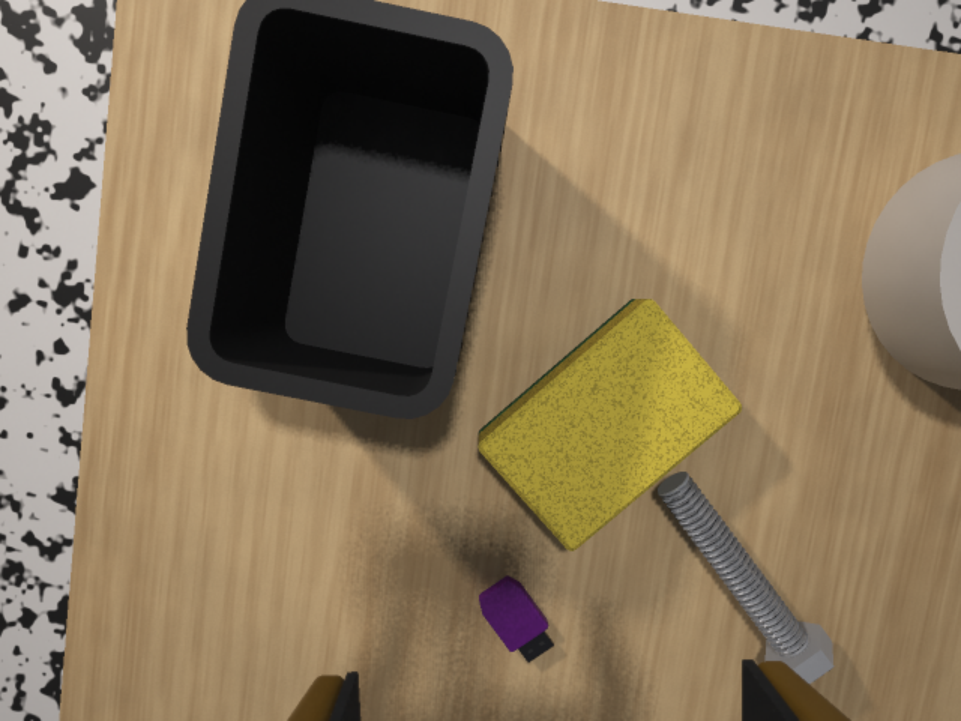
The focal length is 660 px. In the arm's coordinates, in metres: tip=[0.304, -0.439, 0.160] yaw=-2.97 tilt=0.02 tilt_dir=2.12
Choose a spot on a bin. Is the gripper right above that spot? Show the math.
Bin: at (349, 203)
Going straight down, the gripper lands at: (511, 486)
Error right in the image ≈ -0.063 m
Error up in the image ≈ 0.116 m
Image right, in the arm's axes = (cos(yaw), sin(yaw)) = (cos(-2.97), sin(-2.97)) = (-0.985, -0.171)
Image up, in the arm's axes = (-sin(yaw), cos(yaw)) = (0.171, -0.985)
Move = error right × image right + error up × image up = -0.063 × (-0.985, -0.171) + 0.116 × (0.171, -0.985) = (0.082, -0.103) m
Target = tip + move = (0.304, -0.439) + (0.082, -0.103) = (0.386, -0.542) m
Distance to move = √(0.082² + (-0.103)²) = 0.132 m
Lined up (within 0.02 m)? 0.132 ≥ 0.02, so no
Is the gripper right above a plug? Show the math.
Plug: at (515, 618)
Going straight down, the gripper lands at: (511, 486)
Error right in the image ≈ 0.001 m
Error up in the image ≈ -0.064 m
Image right, in the arm's axes = (cos(yaw), sin(yaw)) = (cos(-2.97), sin(-2.97)) = (-0.985, -0.171)
Image up, in the arm's axes = (-sin(yaw), cos(yaw)) = (0.171, -0.985)
Move = error right × image right + error up × image up = 0.001 × (-0.985, -0.171) + (-0.064) × (0.171, -0.985) = (-0.012, 0.063) m
Target = tip + move = (0.304, -0.439) + (-0.012, 0.063) = (0.292, -0.376) m
Distance to move = √((-0.012)² + 0.063²) = 0.064 m
Lined up (within 0.02 m)? 0.064 ≥ 0.02, so no
